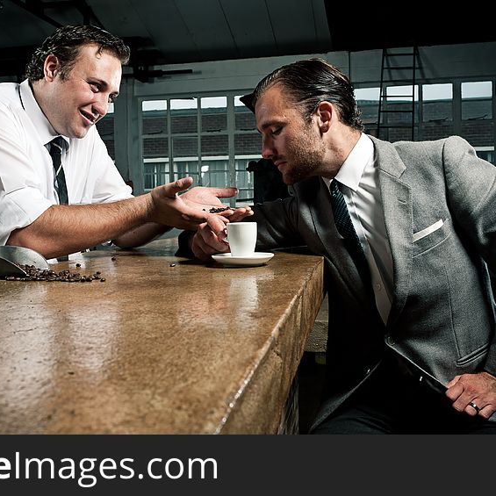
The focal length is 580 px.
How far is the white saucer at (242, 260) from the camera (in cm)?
146.1
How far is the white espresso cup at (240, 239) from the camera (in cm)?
152.6
